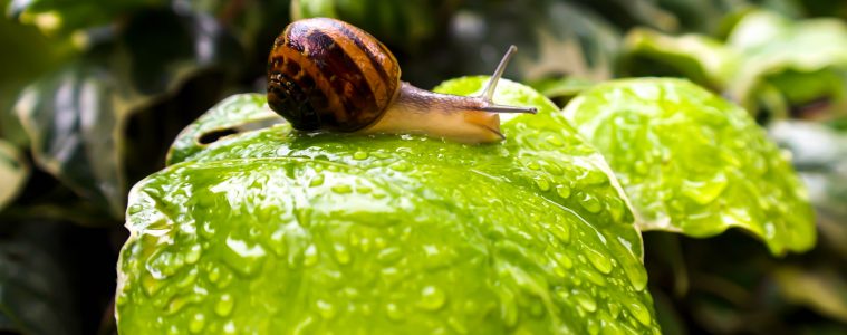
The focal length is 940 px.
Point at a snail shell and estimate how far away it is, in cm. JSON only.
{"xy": [330, 76], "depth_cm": 18.4}
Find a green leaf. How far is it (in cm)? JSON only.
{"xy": [694, 162], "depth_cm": 21.0}
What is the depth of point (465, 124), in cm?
19.4
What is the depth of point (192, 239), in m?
0.161
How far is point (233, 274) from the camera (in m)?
0.156
